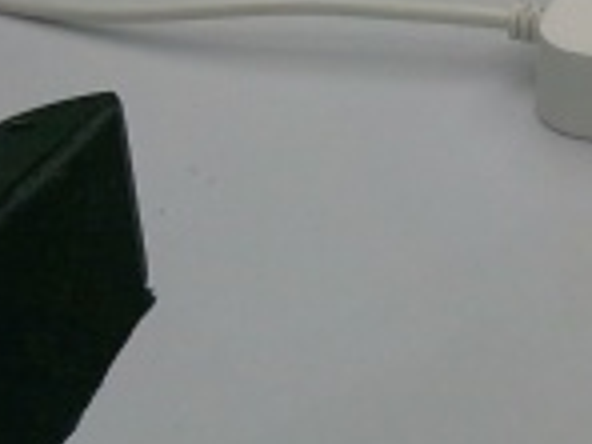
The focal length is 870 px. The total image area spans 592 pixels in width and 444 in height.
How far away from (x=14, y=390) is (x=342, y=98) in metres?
0.234

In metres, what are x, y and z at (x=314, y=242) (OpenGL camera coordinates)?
(0.006, -0.006, -0.252)

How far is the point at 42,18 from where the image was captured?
0.385m

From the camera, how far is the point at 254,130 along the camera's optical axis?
11.76 inches

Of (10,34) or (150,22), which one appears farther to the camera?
(10,34)

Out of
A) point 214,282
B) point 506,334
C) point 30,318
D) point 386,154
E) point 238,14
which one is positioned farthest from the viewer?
point 238,14

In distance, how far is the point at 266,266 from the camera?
249 millimetres

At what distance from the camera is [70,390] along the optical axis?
0.086 metres

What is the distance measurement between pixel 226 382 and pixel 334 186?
0.242ft

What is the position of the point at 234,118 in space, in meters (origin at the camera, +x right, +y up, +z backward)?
(-0.020, 0.036, -0.306)

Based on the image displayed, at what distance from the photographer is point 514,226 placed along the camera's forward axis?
0.239 meters

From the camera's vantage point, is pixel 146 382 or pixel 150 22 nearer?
pixel 146 382

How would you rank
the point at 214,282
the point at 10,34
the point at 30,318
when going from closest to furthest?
the point at 30,318, the point at 214,282, the point at 10,34

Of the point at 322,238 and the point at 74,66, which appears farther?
the point at 74,66

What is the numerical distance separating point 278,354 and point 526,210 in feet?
0.264

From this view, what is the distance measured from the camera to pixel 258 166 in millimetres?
283

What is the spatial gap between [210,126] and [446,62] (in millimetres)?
86

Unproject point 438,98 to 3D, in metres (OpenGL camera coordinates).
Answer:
(0.049, 0.042, -0.292)

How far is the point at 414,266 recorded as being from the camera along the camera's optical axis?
0.236 metres

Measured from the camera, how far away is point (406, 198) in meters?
0.257

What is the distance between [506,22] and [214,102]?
0.106 m

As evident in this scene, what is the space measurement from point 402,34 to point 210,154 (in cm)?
9.0

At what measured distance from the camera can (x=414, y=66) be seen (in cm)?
31.0
